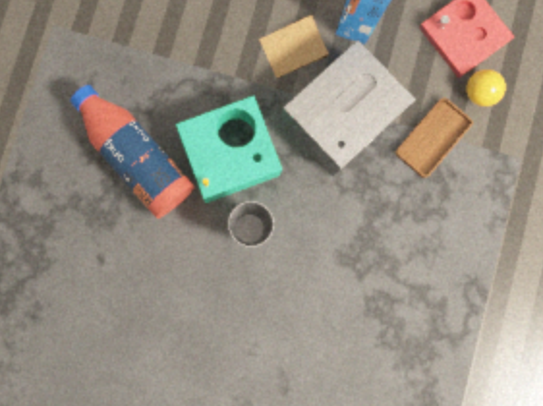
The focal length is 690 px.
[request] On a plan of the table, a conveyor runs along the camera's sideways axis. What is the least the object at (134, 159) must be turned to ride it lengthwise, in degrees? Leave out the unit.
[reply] 48
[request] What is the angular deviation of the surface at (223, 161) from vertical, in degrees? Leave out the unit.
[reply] 90
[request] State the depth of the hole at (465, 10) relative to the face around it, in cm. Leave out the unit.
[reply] 1
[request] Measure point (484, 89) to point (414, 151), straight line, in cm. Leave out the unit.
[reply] 10
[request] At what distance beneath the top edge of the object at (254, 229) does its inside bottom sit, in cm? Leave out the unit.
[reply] 7
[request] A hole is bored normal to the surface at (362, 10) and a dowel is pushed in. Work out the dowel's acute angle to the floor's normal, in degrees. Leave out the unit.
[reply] 90
